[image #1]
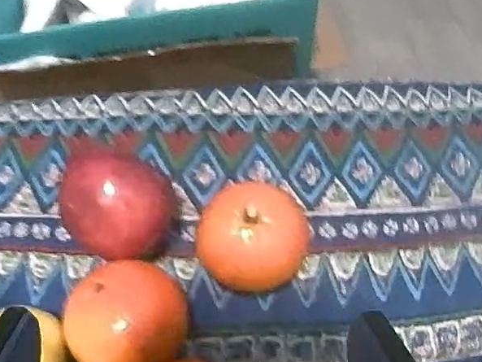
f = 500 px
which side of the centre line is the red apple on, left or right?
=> left
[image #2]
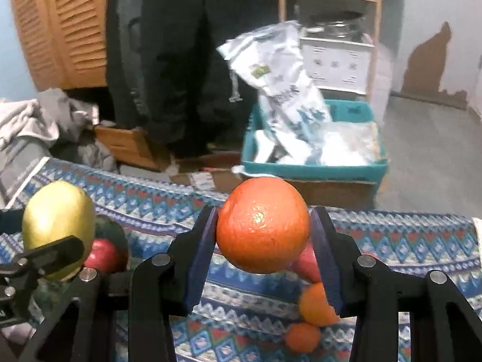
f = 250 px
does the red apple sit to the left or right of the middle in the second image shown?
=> left
